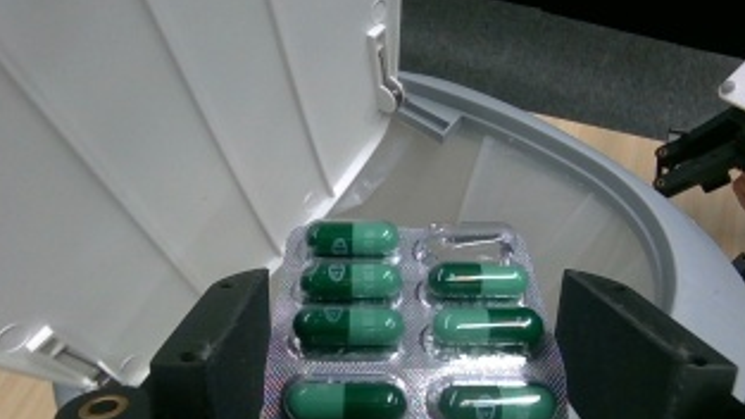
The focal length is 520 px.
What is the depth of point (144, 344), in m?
0.167
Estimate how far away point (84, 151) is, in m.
0.120
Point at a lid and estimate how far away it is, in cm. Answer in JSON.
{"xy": [117, 129], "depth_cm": 12.5}
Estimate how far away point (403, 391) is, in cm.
8.4
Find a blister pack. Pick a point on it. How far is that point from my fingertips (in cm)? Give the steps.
Where the fingertips would meet: at (412, 305), depth: about 11.4 cm
Blister pack: at (415, 403), depth: about 8.6 cm
Forward = object depth - fingertip depth = 8.6 - 11.4 = -2.8 cm
Right of the fingertips: about -0.2 cm
Down from the fingertips: about 1.4 cm
Distance = sqrt(forward^2 + right^2 + down^2) = sqrt((-2.8)^2 + (-0.2)^2 + 1.4^2) = 3.1 cm
